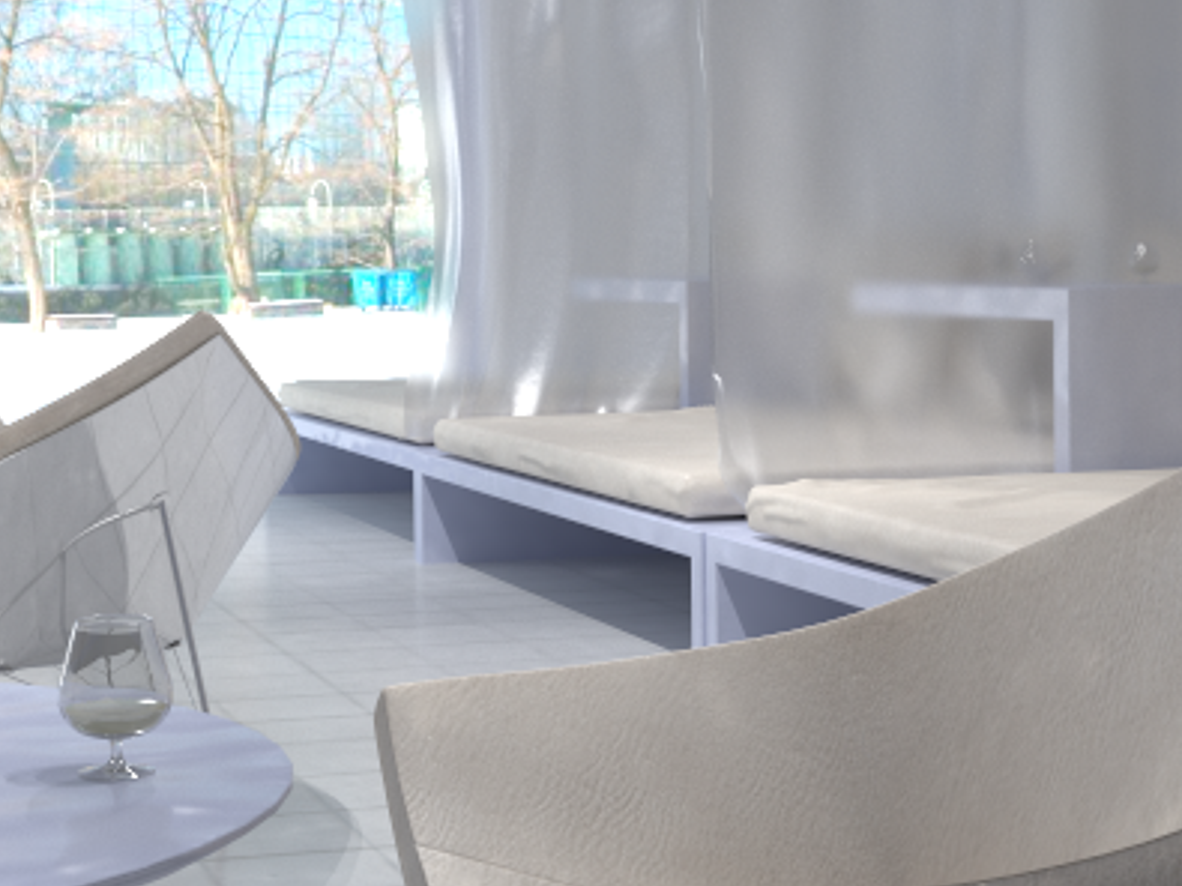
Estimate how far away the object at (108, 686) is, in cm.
157.5
